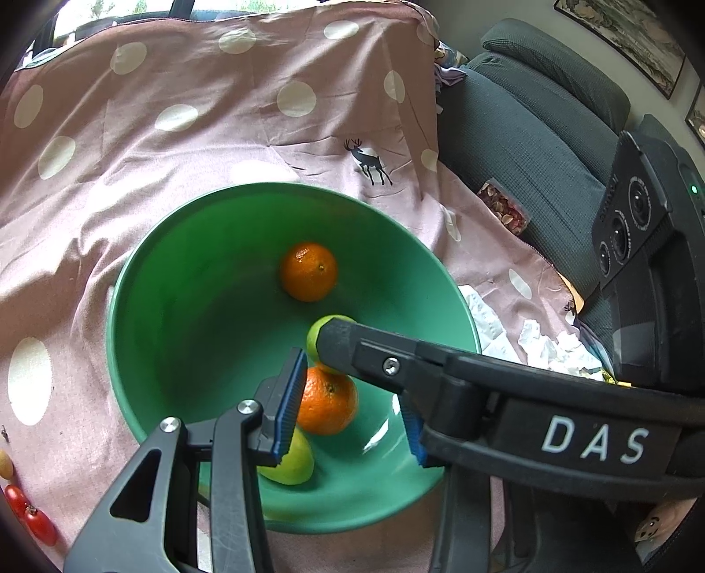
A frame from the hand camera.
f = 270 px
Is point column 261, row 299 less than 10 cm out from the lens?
no
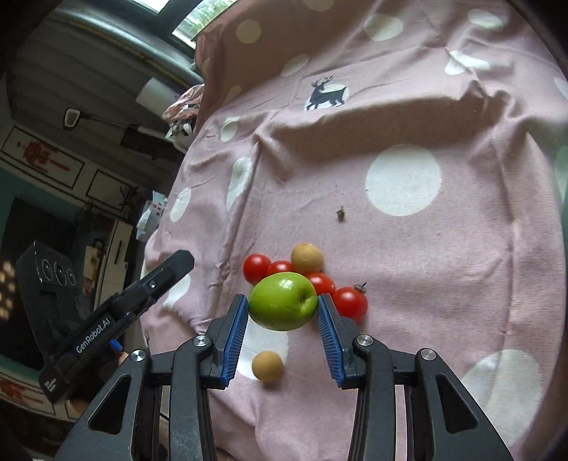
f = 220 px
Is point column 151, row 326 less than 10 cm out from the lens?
no
